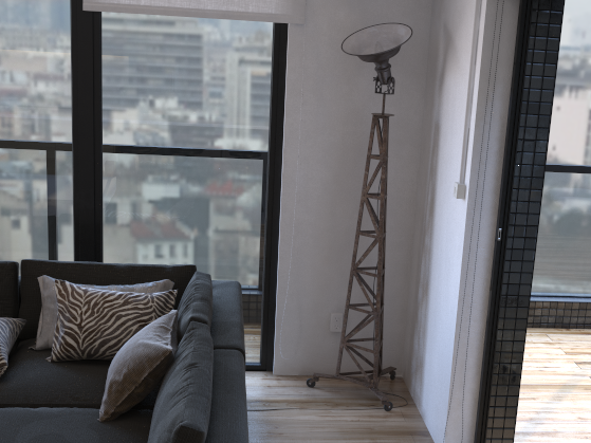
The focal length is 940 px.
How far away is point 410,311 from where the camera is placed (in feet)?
15.7

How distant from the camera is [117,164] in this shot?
4.71m

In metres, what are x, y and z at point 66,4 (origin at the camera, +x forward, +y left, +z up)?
(4.54, 1.08, 1.02)

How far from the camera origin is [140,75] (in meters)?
4.63

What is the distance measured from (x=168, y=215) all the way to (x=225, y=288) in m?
0.61

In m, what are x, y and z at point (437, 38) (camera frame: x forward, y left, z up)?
(4.44, -0.67, 0.86)

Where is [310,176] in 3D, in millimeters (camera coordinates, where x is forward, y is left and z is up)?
(4705, -75, 225)

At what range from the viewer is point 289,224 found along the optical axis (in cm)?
475

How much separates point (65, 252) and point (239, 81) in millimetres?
1225

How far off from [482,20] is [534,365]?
2414 millimetres

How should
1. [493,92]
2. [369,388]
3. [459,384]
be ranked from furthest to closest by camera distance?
[369,388]
[459,384]
[493,92]

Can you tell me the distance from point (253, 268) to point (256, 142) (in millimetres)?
651

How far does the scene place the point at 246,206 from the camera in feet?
15.8

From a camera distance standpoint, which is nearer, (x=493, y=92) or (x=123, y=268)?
(x=493, y=92)

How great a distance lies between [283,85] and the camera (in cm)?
466

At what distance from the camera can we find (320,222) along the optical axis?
15.6 ft

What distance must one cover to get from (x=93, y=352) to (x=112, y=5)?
165cm

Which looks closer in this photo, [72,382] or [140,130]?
[72,382]

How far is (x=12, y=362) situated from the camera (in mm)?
3969

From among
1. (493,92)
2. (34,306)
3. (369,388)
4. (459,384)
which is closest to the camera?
(493,92)

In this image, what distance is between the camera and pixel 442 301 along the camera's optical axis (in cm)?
412

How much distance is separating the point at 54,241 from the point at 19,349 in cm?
79
